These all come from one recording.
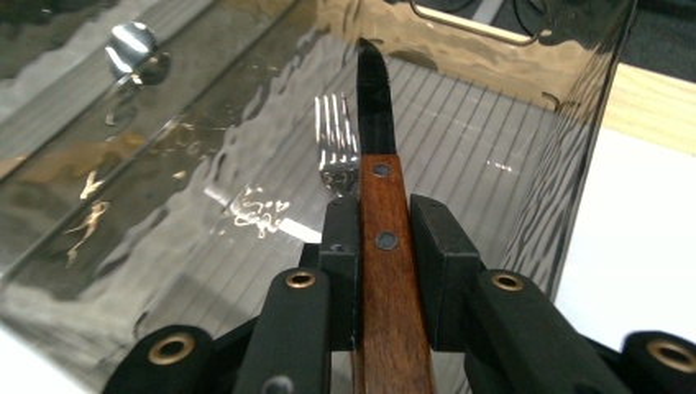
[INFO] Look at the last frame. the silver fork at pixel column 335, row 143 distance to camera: 22 cm
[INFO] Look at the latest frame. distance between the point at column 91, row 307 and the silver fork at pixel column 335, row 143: 15 cm
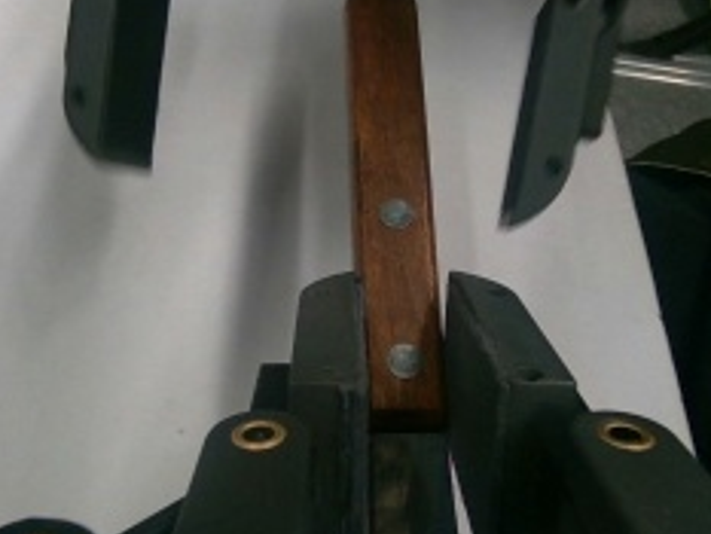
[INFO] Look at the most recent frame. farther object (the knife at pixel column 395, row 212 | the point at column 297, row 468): the knife at pixel column 395, row 212
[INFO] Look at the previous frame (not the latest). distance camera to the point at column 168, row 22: 30 cm
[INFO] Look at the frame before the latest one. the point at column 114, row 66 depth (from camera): 26 cm
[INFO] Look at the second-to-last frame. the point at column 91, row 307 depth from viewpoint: 15 cm
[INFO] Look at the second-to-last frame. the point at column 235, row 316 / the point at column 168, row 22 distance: 26 cm
